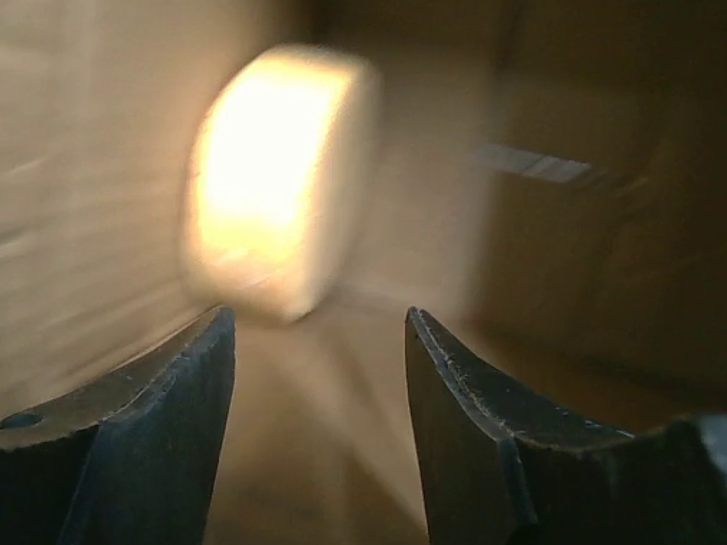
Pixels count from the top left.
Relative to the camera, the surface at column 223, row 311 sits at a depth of 143mm.
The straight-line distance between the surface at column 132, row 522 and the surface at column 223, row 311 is 69mm.
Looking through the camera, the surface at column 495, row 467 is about 64mm away.
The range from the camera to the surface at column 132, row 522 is 78mm.
